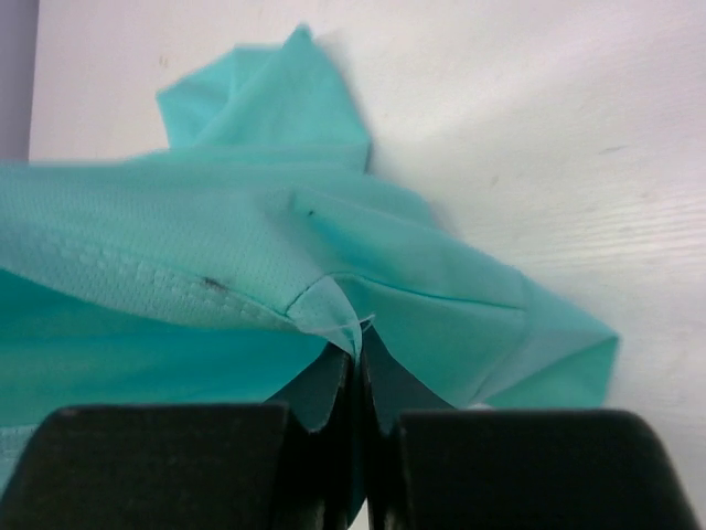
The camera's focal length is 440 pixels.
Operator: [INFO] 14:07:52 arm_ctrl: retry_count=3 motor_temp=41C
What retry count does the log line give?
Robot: The log line gives a retry count of 3.
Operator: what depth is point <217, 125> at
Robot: about 344 millimetres
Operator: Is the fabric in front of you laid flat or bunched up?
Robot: Bunched up and creased
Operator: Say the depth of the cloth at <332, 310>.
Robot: about 126 millimetres
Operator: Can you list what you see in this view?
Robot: Turquoise fabric, a white surface, black gripper fingers
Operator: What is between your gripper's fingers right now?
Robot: My gripper is pinching a piece of turquoise fabric by a seamed part.
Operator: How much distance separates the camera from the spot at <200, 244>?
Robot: about 127 millimetres
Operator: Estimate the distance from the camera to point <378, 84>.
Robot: about 314 millimetres
